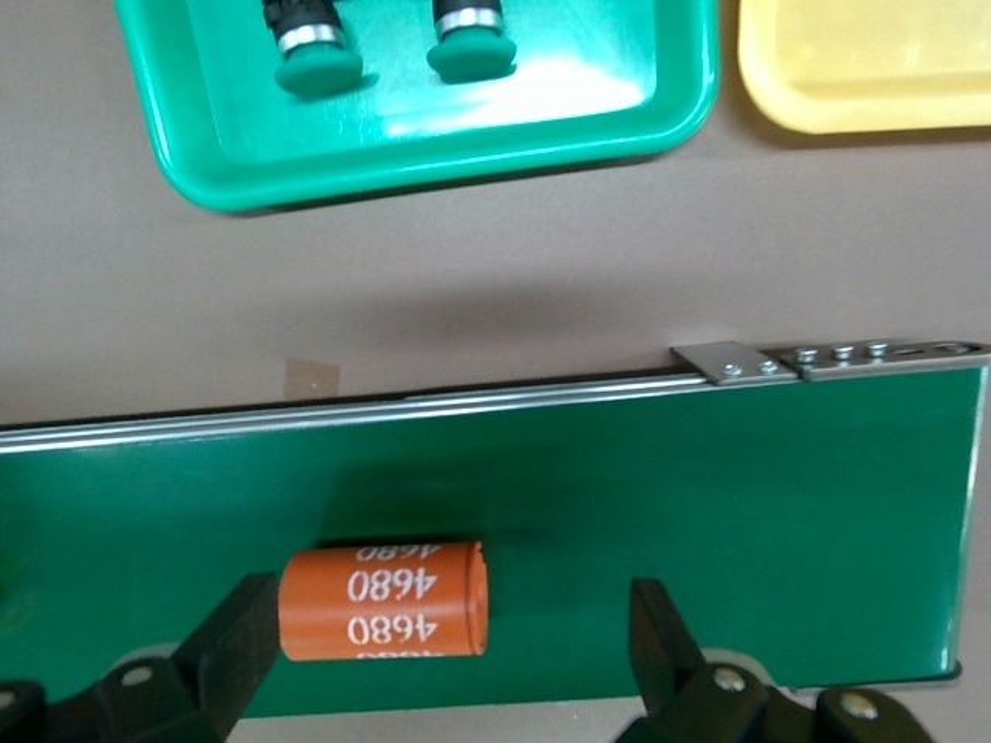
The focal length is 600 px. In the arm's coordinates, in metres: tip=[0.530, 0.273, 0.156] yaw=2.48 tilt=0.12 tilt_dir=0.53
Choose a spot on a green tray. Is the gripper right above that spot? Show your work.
Green tray: pixel (613, 78)
Spot straight below the gripper: (481, 464)
Offset right in the image ≈ 0.061 m
Offset up in the image ≈ 0.166 m
Image right, in the arm's axes = (cos(yaw), sin(yaw)) = (cos(2.48), sin(2.48)) = (-0.789, 0.614)
Image up, in the arm's axes = (-sin(yaw), cos(yaw)) = (-0.614, -0.789)
Move = offset right * image right + offset up * image up = 0.061 * (-0.789, 0.614) + 0.166 * (-0.614, -0.789) = (-0.150, -0.094) m
Goal = tip + move = (0.530, 0.273) + (-0.150, -0.094) = (0.380, 0.179) m
Distance to move = sqrt((-0.150)^2 + (-0.094)^2) = 0.177 m
Lined up (within 0.02 m)? 0.177 >= 0.02, so no
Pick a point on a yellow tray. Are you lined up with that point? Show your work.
Yellow tray: pixel (827, 65)
Spot straight below the gripper: (481, 464)
Offset right in the image ≈ 0.158 m
Offset up in the image ≈ 0.168 m
Image right, in the arm's axes = (cos(yaw), sin(yaw)) = (cos(2.48), sin(2.48)) = (-0.789, 0.614)
Image up, in the arm's axes = (-sin(yaw), cos(yaw)) = (-0.614, -0.789)
Move = offset right * image right + offset up * image up = 0.158 * (-0.789, 0.614) + 0.168 * (-0.614, -0.789) = (-0.228, -0.036) m
Goal = tip + move = (0.530, 0.273) + (-0.228, -0.036) = (0.302, 0.237) m
Distance to move = sqrt((-0.228)^2 + (-0.036)^2) = 0.231 m
Lined up (within 0.02 m)? 0.231 >= 0.02, so no
